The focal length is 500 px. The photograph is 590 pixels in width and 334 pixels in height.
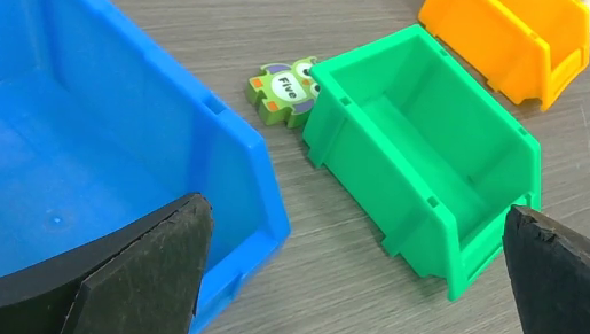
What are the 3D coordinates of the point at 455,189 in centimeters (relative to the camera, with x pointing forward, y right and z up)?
(41.2, 13.8, -2.0)

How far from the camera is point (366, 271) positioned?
35.4cm

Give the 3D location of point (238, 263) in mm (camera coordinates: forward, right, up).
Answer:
(279, -29, -52)

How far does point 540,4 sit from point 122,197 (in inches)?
18.33

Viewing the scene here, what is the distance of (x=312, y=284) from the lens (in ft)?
1.117

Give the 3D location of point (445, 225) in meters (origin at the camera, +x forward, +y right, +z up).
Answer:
(0.297, 0.093, -0.036)

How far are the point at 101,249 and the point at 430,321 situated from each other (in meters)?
0.287

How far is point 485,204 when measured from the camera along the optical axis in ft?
1.330

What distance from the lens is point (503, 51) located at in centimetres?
46.4

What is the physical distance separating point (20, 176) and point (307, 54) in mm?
246

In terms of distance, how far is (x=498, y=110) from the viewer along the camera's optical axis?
0.363 metres

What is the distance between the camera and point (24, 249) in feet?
1.025

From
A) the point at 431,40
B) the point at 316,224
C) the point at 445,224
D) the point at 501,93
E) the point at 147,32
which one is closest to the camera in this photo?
the point at 445,224

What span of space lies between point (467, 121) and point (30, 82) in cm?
32.4

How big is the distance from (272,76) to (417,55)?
121 millimetres

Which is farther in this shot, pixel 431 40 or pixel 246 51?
pixel 246 51

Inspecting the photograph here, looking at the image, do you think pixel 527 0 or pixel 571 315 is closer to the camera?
pixel 571 315

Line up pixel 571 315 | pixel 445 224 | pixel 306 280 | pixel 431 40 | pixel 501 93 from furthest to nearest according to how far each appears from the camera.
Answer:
pixel 501 93
pixel 431 40
pixel 306 280
pixel 445 224
pixel 571 315

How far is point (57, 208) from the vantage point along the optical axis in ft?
1.083

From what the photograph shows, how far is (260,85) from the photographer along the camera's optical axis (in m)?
0.400

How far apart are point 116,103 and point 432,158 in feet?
0.829

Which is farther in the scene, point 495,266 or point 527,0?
point 527,0

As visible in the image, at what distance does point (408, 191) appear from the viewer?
12.46 inches
